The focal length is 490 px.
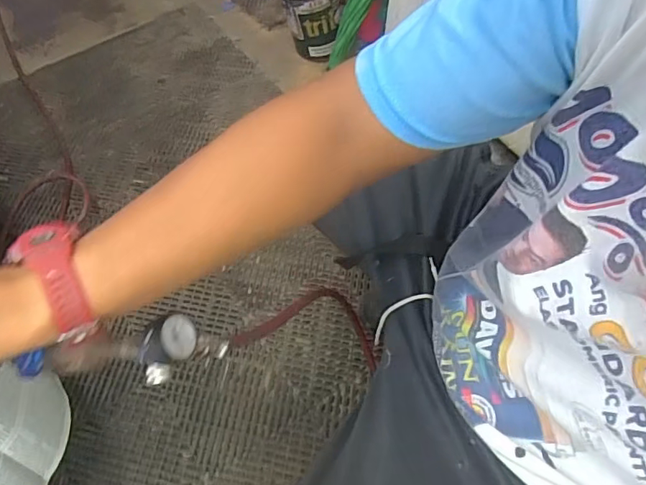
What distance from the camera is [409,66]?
0.29 m

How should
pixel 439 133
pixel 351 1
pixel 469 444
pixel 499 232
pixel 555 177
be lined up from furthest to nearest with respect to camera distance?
pixel 351 1 → pixel 469 444 → pixel 499 232 → pixel 555 177 → pixel 439 133

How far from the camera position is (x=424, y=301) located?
0.57 m

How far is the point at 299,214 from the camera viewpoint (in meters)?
0.34

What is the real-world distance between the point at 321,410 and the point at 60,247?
0.67 meters

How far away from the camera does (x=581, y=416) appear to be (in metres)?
0.34

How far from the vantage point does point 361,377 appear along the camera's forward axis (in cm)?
90.3

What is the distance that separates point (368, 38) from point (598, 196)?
1094 millimetres

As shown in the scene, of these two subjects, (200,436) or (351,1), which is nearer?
(200,436)

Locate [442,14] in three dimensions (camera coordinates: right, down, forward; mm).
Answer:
(65, -127, 281)

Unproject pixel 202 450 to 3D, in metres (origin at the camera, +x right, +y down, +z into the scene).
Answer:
(-0.208, 0.351, 0.831)

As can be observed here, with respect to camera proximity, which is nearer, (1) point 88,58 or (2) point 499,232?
(2) point 499,232

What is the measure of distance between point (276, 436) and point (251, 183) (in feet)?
2.12

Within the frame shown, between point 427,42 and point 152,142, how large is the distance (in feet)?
3.34

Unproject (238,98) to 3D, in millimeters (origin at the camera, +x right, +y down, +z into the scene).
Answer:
(-229, -380, 1272)

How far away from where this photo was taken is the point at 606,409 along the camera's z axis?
0.32 metres

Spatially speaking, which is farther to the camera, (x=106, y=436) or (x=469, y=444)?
(x=106, y=436)

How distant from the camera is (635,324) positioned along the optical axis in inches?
11.22

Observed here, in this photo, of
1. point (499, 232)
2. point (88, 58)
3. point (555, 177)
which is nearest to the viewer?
point (555, 177)

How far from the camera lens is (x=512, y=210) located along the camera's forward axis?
0.40 meters

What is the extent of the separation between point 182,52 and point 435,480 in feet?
4.07

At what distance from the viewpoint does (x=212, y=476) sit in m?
0.81

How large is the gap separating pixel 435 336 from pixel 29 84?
4.324 feet
